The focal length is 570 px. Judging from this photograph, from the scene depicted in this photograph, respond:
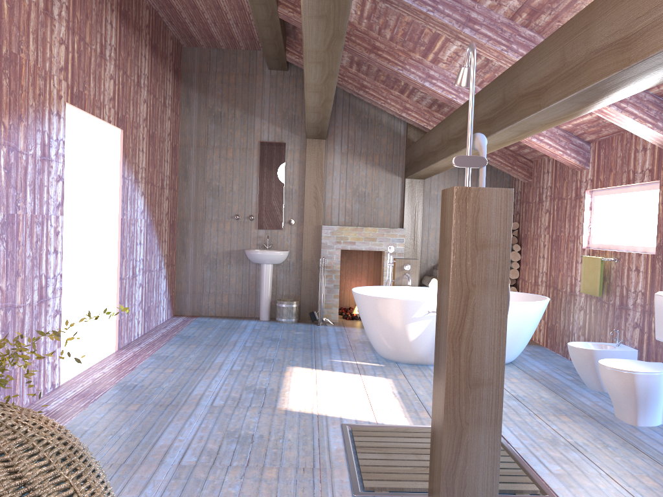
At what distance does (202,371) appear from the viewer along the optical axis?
4.92 meters

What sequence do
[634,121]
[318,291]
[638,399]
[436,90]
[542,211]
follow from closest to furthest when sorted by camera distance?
[638,399]
[634,121]
[436,90]
[542,211]
[318,291]

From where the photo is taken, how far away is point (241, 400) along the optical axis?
13.7ft

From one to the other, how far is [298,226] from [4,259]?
4.62 m

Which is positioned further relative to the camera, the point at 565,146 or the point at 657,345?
the point at 565,146

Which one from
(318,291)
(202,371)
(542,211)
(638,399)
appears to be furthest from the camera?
(318,291)

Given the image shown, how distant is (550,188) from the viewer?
6636 millimetres

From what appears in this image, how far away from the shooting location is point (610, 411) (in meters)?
4.23

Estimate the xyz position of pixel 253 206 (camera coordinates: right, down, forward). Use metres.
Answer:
(-1.07, -0.57, 7.85)

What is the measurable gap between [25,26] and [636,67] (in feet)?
11.6

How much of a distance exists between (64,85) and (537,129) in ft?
11.2

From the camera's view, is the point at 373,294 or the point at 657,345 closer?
the point at 657,345

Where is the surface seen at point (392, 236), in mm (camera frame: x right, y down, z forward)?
(823, -161, 7725)

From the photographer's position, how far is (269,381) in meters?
4.70

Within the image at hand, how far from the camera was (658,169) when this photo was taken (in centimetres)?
452

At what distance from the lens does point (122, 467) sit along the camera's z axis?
2.97m

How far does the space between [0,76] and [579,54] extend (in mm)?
3238

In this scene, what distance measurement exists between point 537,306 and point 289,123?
163 inches

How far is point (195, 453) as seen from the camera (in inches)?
125

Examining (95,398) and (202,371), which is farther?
(202,371)

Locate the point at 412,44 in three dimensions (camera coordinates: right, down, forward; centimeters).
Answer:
(76, -193, 544)

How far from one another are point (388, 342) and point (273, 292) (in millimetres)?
2837

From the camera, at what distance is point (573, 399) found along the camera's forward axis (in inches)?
178
